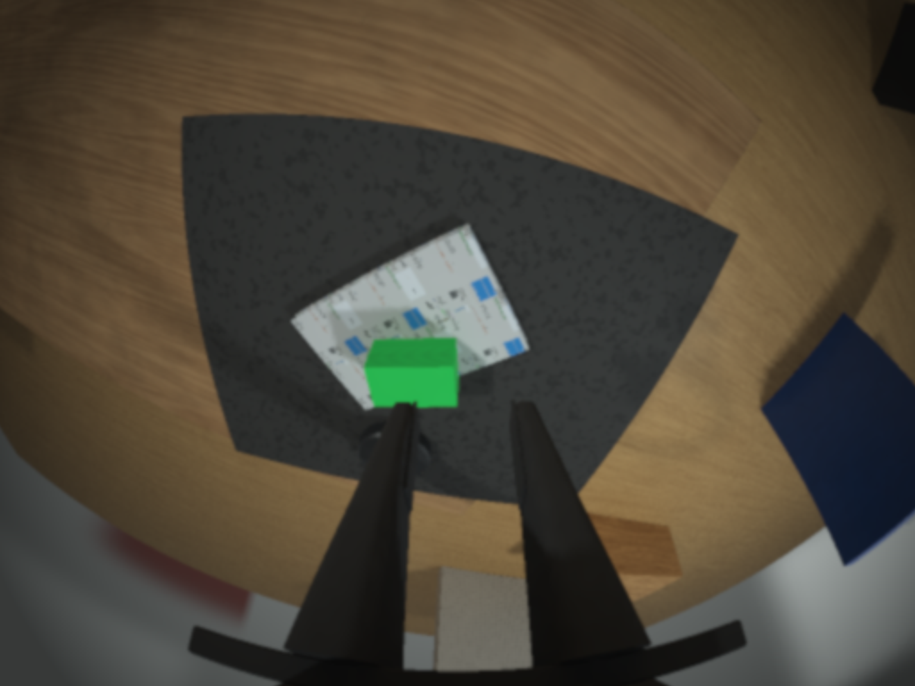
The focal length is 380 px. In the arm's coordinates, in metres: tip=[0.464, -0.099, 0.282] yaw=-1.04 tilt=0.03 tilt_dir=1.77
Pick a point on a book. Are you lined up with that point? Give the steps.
Book: at (415, 306)
Spot straight below the gripper: (473, 208)
Offset right in the image ≈ -0.048 m
Offset up in the image ≈ -0.083 m
Image right, in the arm's axes = (cos(yaw), sin(yaw)) = (cos(-1.04), sin(-1.04)) = (0.506, -0.862)
Image up, in the arm's axes = (-sin(yaw), cos(yaw)) = (0.862, 0.506)
Move = offset right × image right + offset up × image up = -0.048 × (0.506, -0.862) + (-0.083) × (0.862, 0.506) = (-0.096, -0.001) m
Target = tip + move = (0.464, -0.099) + (-0.096, -0.001) = (0.368, -0.100) m
Distance to move = √((-0.096)² + (-0.001)²) = 0.096 m
Lined up (within 0.02 m)? 0.096 ≥ 0.02, so no
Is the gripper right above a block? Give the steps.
Block: at (413, 372)
Spot straight below the gripper: (473, 208)
Offset right in the image ≈ -0.047 m
Offset up in the image ≈ -0.121 m
Image right, in the arm's axes = (cos(yaw), sin(yaw)) = (cos(-1.04), sin(-1.04)) = (0.506, -0.862)
Image up, in the arm's axes = (-sin(yaw), cos(yaw)) = (0.862, 0.506)
Move = offset right × image right + offset up × image up = -0.047 × (0.506, -0.862) + (-0.121) × (0.862, 0.506) = (-0.128, -0.021) m
Target = tip + move = (0.464, -0.099) + (-0.128, -0.021) = (0.336, -0.120) m
Distance to move = √((-0.128)² + (-0.021)²) = 0.130 m
Lined up (within 0.02 m)? 0.130 ≥ 0.02, so no
